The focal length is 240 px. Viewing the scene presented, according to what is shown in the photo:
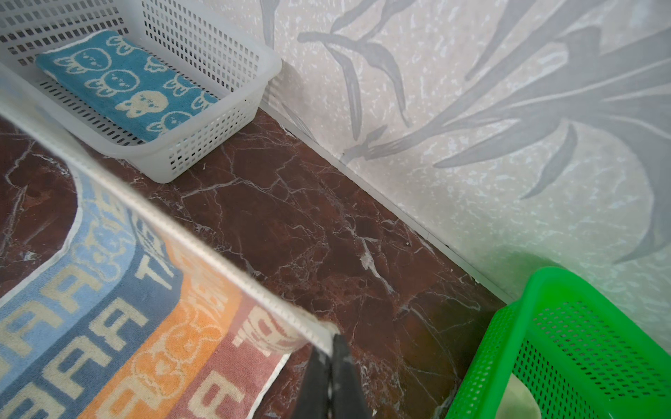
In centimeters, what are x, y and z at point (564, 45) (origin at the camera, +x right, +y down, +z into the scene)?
(21.8, -14.2, 21.7)

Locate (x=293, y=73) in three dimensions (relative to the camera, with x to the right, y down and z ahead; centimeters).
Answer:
(-5.7, -22.3, 41.0)

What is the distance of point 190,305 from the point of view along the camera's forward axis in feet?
0.88

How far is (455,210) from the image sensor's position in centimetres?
38.0

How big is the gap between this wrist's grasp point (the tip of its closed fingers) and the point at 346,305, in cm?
23.1

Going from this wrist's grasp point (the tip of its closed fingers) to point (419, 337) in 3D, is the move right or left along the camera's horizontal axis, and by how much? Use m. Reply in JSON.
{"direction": "right", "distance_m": 0.125}

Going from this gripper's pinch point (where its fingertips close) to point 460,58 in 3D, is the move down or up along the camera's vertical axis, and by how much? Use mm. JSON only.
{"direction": "up", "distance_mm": 212}

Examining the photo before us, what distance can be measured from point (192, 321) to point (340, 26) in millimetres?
392

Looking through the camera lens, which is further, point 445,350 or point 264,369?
point 445,350

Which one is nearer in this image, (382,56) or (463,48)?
(463,48)

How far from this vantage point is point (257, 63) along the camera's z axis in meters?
0.38

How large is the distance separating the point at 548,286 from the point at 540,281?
1.10 inches

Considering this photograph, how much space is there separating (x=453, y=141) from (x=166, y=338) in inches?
16.17

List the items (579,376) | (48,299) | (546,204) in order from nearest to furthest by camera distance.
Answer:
(48,299) → (546,204) → (579,376)

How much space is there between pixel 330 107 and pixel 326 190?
13.6 centimetres

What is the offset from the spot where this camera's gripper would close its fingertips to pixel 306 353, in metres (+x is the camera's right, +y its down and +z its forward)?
(-0.022, 0.106, 0.182)

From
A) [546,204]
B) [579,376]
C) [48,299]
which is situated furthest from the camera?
[579,376]

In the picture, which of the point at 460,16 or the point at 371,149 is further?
the point at 371,149

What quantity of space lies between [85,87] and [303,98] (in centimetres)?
32.4

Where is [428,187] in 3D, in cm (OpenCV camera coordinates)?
(16.6, -3.5, 38.5)

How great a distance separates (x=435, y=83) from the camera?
29.5 cm

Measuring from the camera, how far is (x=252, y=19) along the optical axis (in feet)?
1.30

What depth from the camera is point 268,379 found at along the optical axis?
0.839ft

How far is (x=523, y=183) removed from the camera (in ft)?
0.99

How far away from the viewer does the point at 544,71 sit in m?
0.23

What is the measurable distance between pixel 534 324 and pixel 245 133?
0.53 m

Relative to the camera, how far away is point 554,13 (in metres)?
0.21
